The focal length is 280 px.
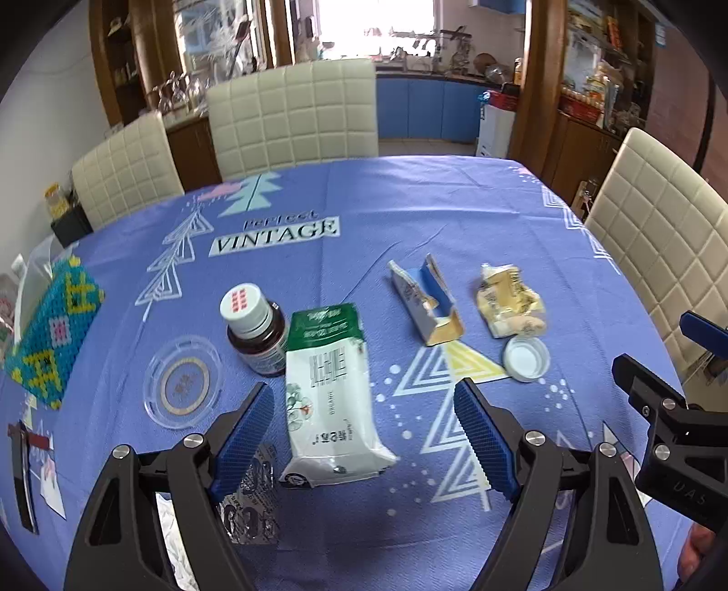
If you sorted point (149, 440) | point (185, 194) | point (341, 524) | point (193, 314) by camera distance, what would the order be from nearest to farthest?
point (341, 524) → point (149, 440) → point (193, 314) → point (185, 194)

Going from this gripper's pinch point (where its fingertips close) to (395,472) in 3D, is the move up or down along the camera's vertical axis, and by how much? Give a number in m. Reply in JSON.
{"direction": "down", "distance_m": 0.072}

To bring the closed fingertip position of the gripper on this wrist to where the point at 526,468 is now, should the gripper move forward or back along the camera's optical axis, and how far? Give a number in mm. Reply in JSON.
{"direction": "back", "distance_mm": 69}

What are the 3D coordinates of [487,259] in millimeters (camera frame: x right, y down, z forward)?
(133, -54, 277)

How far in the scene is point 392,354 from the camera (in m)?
0.215

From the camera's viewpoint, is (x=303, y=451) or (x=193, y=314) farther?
(x=193, y=314)

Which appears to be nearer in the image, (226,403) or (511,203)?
(226,403)

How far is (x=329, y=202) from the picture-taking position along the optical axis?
1.172 ft

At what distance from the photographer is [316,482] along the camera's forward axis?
14.8 centimetres

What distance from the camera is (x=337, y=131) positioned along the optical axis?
53.2cm

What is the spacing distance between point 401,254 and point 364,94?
443 millimetres

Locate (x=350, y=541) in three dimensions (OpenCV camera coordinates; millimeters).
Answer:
(-8, 147, 131)

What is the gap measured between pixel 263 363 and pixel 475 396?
14.6 centimetres

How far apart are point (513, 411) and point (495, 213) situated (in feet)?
0.867

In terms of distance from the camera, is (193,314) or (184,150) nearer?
(193,314)

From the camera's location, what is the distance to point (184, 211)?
0.395 m

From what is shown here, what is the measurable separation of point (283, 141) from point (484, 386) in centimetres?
62.9

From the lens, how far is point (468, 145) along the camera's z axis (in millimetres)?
2567

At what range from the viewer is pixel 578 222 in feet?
1.071

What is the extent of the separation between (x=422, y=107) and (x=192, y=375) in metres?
3.053

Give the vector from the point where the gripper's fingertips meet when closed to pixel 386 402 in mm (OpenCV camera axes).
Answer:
(16, 32, 62)

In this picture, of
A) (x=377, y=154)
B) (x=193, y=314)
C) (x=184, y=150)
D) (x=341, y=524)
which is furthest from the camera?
(x=184, y=150)

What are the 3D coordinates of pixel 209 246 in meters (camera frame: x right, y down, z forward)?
(-0.202, -0.082, 0.320)

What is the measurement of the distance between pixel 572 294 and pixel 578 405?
0.128 metres

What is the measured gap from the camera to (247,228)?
0.336 metres

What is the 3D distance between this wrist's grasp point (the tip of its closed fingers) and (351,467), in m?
0.056

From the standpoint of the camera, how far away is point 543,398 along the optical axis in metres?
0.181
